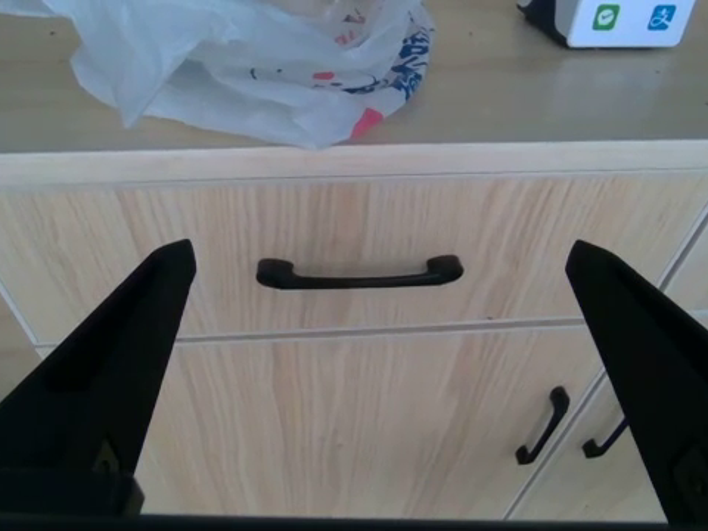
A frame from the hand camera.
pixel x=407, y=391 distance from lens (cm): 38
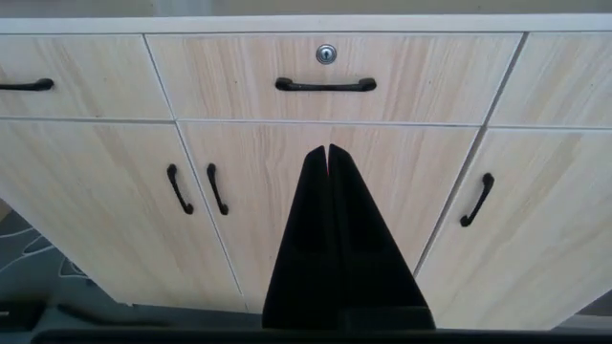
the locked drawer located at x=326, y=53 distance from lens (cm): 30
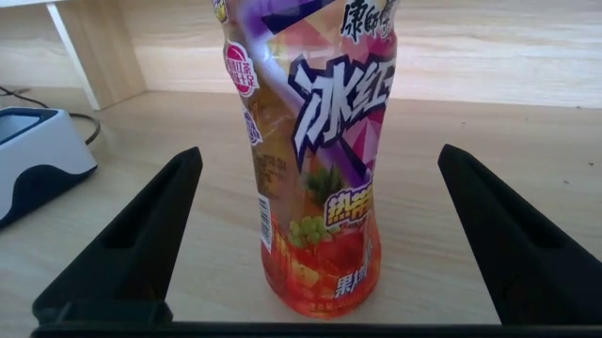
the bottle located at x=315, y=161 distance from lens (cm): 11
